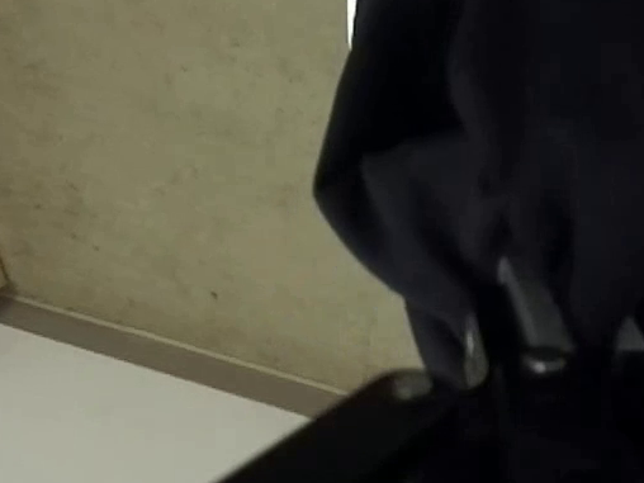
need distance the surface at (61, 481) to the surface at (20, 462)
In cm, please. Estimated: 12.7 centimeters.
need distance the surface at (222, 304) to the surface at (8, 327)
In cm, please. Estimated: 66.5 centimeters.
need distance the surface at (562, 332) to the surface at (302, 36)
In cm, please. Estimated: 168.1 centimeters.
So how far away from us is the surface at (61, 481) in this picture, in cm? Approximately 210.4 centimeters.
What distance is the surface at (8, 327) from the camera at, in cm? The surface at (8, 327) sits about 257.6 centimeters away.
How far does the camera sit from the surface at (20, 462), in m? It's 2.166 meters away.
